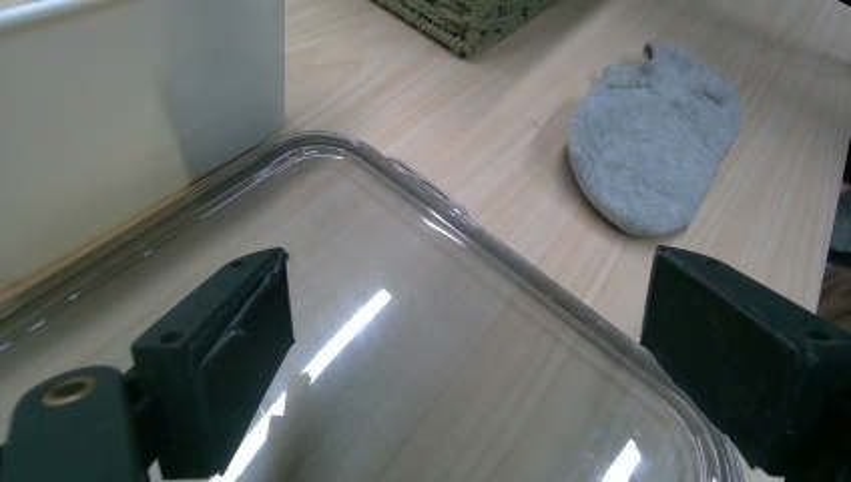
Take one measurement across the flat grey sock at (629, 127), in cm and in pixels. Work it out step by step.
Actual span ~ 7.9 cm
Edges: (581, 100), (714, 174)
Span in the image = sqrt((714 - 581)**2 + (174 - 100)**2) = 152 px
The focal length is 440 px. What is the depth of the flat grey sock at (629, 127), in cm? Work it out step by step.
Distance = focal length * actual span / span in the image = 440 * 7.9 / 152 = 22.9 cm
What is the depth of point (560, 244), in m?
0.180
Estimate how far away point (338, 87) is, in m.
0.205
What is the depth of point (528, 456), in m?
0.131
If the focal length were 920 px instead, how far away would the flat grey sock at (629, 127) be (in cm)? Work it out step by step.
Distance = focal length * actual span / span in the image = 920 * 7.9 / 152 = 47.8 cm
